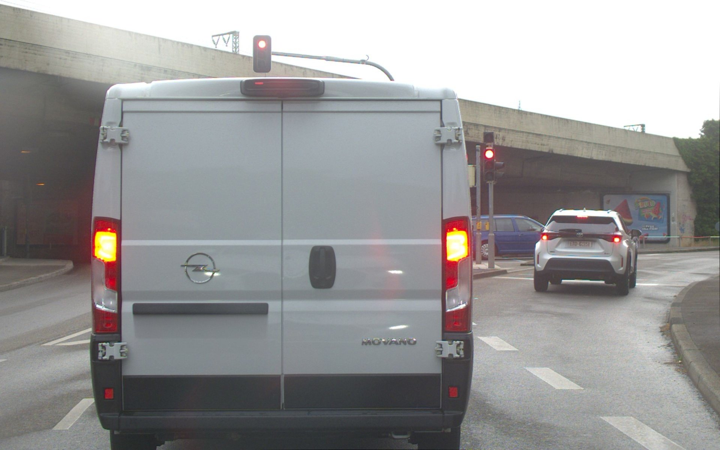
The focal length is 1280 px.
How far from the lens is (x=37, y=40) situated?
3681 centimetres

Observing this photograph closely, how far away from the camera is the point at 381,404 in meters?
6.66

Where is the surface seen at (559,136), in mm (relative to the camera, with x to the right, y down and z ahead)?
(9434, -3887, 59935)

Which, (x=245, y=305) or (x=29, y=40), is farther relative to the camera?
(x=29, y=40)

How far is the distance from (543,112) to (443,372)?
53258 mm

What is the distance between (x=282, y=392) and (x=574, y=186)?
66731mm

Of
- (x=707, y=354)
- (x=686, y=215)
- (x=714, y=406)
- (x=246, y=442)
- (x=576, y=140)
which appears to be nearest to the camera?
(x=246, y=442)

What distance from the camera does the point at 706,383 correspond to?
1130cm

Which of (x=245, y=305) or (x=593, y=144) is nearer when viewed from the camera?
(x=245, y=305)

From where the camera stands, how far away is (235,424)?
6617mm

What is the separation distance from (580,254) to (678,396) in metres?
12.7

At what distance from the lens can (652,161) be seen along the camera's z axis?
6771cm

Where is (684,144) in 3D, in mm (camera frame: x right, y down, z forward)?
(17880, -4120, 70365)

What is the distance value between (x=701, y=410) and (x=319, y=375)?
4578 millimetres

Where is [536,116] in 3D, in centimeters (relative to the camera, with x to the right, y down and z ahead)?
(812, -469, 5840)

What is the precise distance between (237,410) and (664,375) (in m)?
6.72

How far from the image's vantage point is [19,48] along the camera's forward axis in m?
36.4

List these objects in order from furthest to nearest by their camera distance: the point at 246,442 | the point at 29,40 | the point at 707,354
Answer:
the point at 29,40 → the point at 707,354 → the point at 246,442

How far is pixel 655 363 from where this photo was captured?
42.8 feet

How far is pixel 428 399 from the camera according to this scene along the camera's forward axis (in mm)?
6733

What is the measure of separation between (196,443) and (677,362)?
24.2 feet

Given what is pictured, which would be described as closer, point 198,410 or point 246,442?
point 198,410

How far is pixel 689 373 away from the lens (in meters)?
12.4
